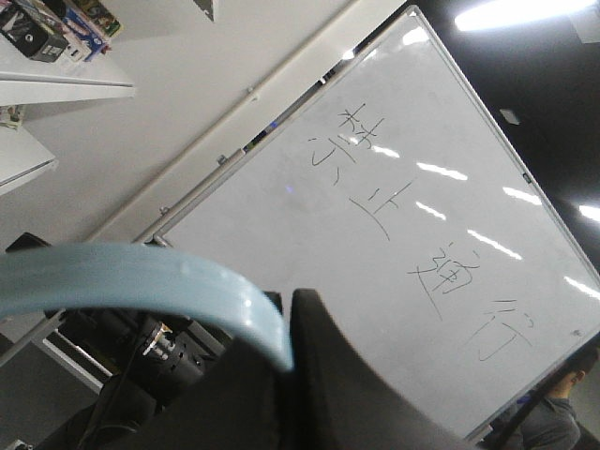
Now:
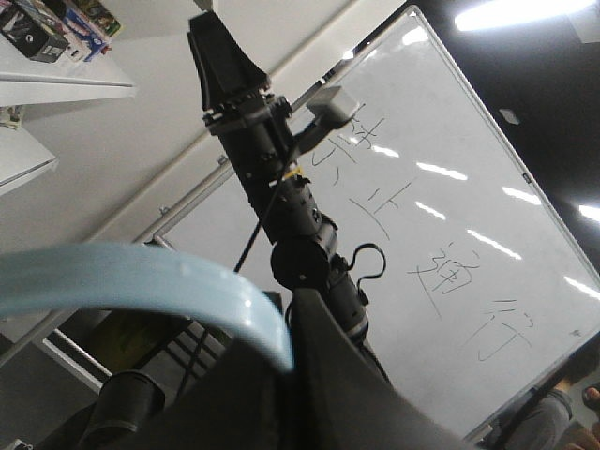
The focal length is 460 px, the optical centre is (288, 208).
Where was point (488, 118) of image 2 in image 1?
[488, 118]
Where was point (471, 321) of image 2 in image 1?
[471, 321]
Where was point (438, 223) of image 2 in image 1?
[438, 223]
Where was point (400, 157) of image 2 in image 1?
[400, 158]
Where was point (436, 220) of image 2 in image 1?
[436, 220]
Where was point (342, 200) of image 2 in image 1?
[342, 200]
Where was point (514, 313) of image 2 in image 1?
[514, 313]
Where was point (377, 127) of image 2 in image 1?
[377, 127]
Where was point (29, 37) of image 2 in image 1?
[29, 37]
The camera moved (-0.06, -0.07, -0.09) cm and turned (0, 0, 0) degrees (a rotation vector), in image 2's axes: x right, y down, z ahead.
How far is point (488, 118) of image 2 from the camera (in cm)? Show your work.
In image 1: (488, 118)
Lens distortion: small
Corrected for the turn = (488, 118) rotated by (0, 0, 0) degrees = (488, 118)
Parallax in x = 488 - 488 = 0 px, too small to triangulate
Depth: about 126.2 cm
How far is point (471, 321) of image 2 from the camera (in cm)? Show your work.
In image 1: (471, 321)
Lens distortion: small
Corrected for the turn = (471, 321) rotated by (0, 0, 0) degrees = (471, 321)
Parallax in x = 471 - 471 = 0 px, too small to triangulate
Depth: about 135.6 cm
